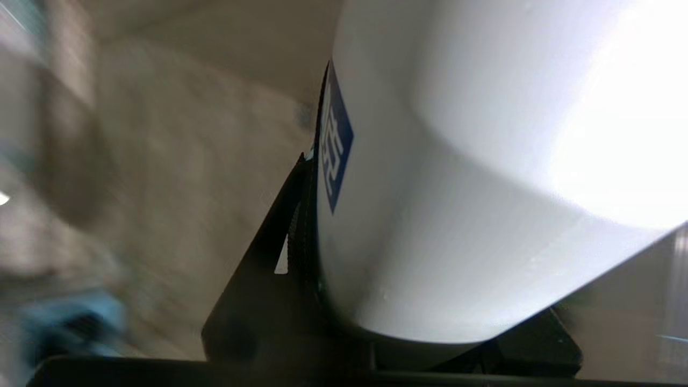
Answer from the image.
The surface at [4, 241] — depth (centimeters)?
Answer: Approx. 46.5 centimeters.
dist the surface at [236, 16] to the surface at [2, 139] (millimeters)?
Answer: Approx. 371 millimeters.
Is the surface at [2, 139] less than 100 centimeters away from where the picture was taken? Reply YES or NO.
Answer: YES.
